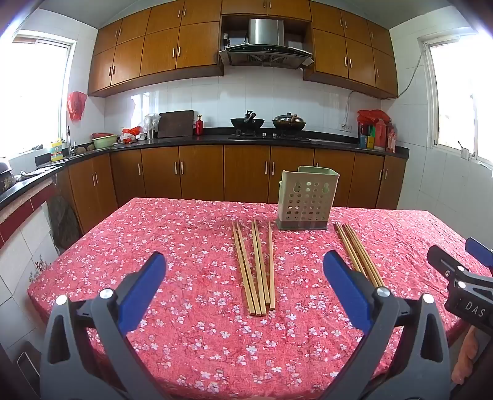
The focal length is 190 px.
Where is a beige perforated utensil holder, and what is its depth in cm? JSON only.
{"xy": [307, 192], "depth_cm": 41.6}
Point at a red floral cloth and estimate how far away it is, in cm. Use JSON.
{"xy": [197, 338], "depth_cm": 18.6}
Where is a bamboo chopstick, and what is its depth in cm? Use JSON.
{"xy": [235, 235], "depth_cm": 41.8}
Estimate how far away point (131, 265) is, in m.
0.30
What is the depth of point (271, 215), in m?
0.53
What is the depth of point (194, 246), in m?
0.38
